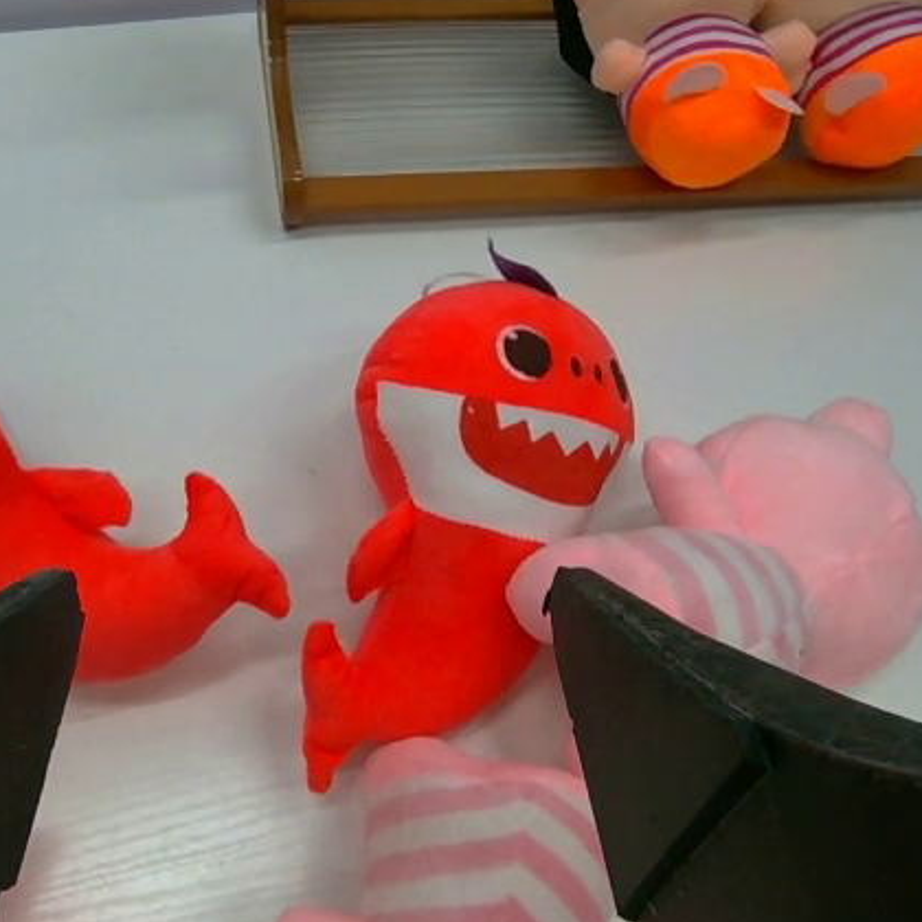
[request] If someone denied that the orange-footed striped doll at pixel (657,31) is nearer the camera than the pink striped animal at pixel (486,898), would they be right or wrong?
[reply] right
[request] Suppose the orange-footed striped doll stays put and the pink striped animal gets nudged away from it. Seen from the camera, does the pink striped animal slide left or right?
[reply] left
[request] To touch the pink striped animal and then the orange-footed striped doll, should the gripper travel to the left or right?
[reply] right
